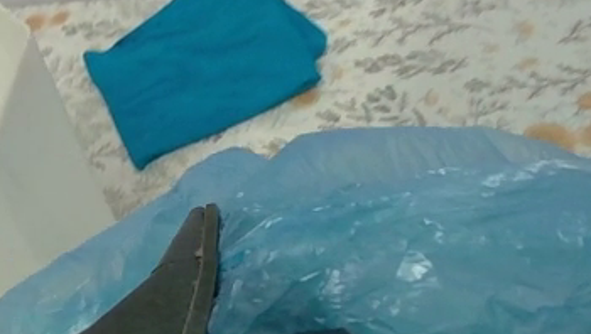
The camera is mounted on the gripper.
Question: how far is it the spot at pixel <225, 289> to the spot at pixel <463, 10>
a: 132.6 centimetres b: 67.5 centimetres
Answer: b: 67.5 centimetres

Question: In this image, which is closer: the spot at pixel <504, 90> or the spot at pixel <157, 53>?
a: the spot at pixel <157, 53> b: the spot at pixel <504, 90>
Answer: b: the spot at pixel <504, 90>

Question: Okay, how far behind the spot at pixel <225, 289> does the spot at pixel <196, 37> sit?
a: 216.8 centimetres b: 67.8 centimetres c: 387.6 centimetres d: 121.3 centimetres
Answer: b: 67.8 centimetres

Question: What's the depth to the spot at pixel <463, 10>?
a: 111.9 centimetres b: 73.0 centimetres
Answer: b: 73.0 centimetres

Question: distance camera the spot at pixel <328, 88>
a: 128.8 centimetres b: 70.6 centimetres c: 38.7 centimetres
Answer: b: 70.6 centimetres

Question: What's the 3D distance the spot at pixel <196, 37> to the spot at pixel <265, 135>?
a: 4.6 centimetres b: 8.7 centimetres c: 30.5 centimetres d: 16.3 centimetres
Answer: d: 16.3 centimetres

Question: What's the range from the camera to the spot at pixel <265, 135>?
a: 68.7 centimetres b: 42.2 centimetres c: 26.0 centimetres
Answer: a: 68.7 centimetres

